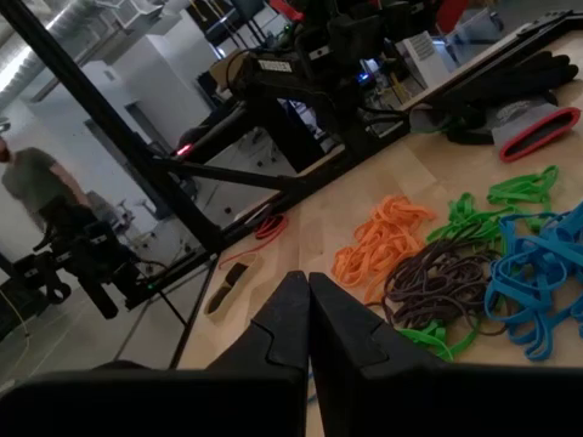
* **pixel (188, 283) depth:** 91.2 cm
* **pixel (210, 210) distance from lens:** 90.7 cm
* **pixel (0, 86) z-depth:** 356.6 cm
* **3D distance between pixel (188, 283) and pixel (210, 210):** 17.9 cm
* **further back: pixel (73, 44) or pixel (467, 193):** pixel (73, 44)
* **pixel (73, 44) distance from pixel (467, 193):** 447.0 cm
* **direct distance pixel (193, 300)–pixel (0, 86):** 402.7 cm
